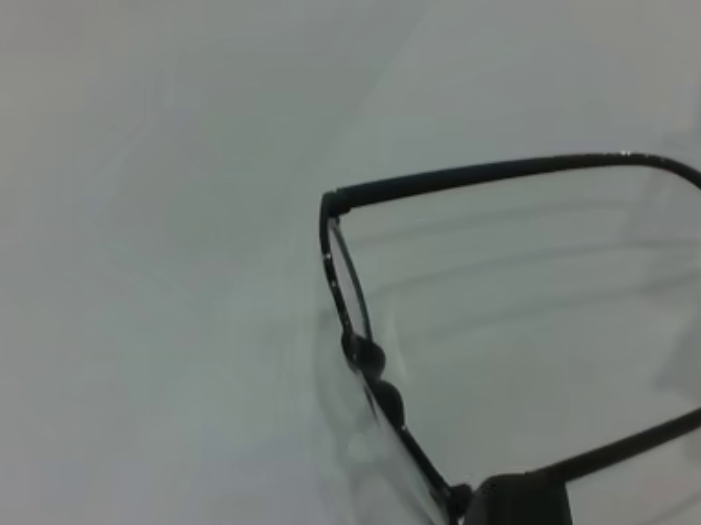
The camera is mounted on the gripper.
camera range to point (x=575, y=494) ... 33.2 cm
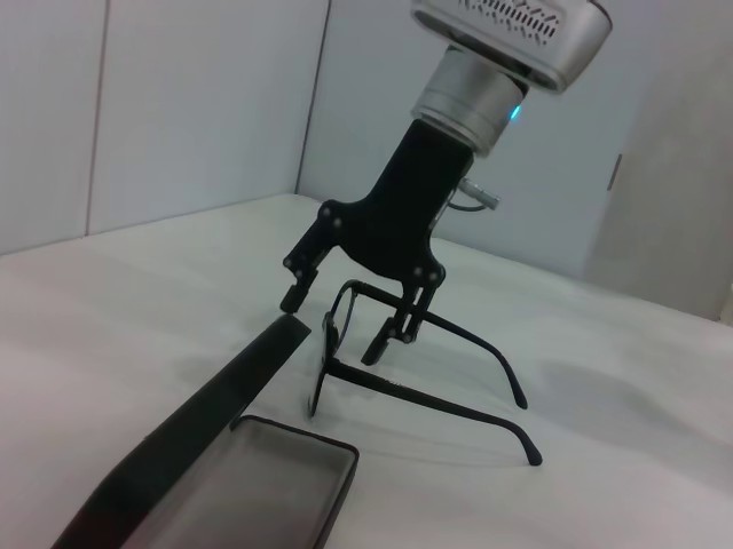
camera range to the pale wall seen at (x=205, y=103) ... 69.8 cm
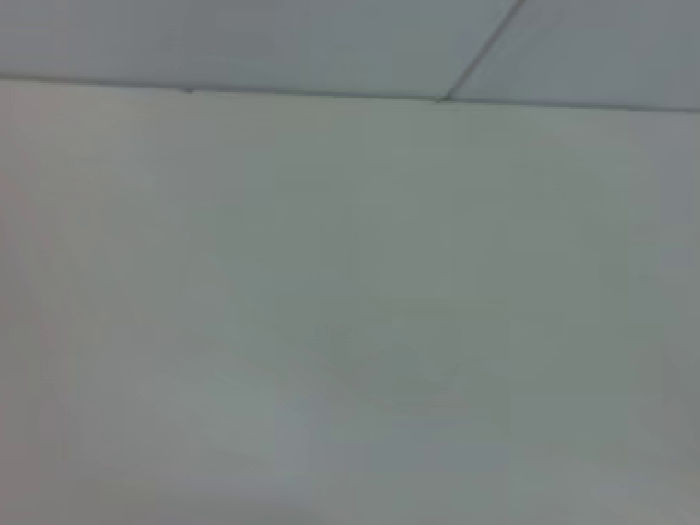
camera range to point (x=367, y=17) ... 41.7 cm
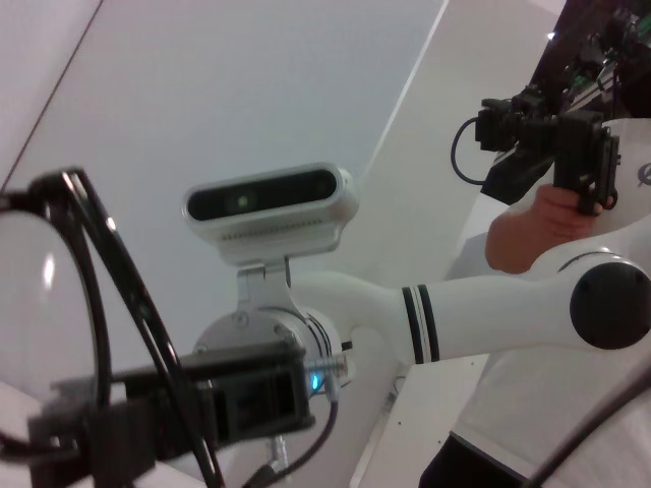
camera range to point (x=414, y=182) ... 191.0 cm
